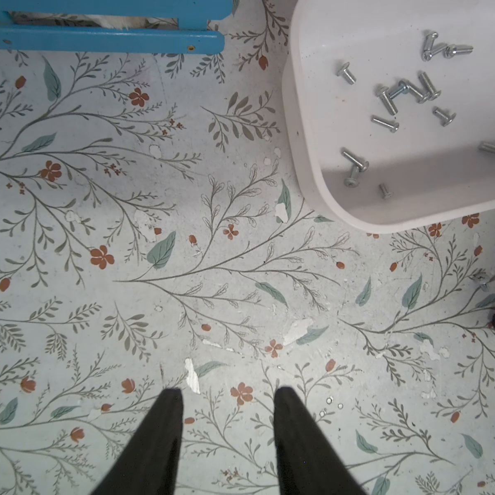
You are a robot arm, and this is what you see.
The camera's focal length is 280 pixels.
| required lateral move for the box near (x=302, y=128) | right |
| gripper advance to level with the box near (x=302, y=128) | 13 cm |
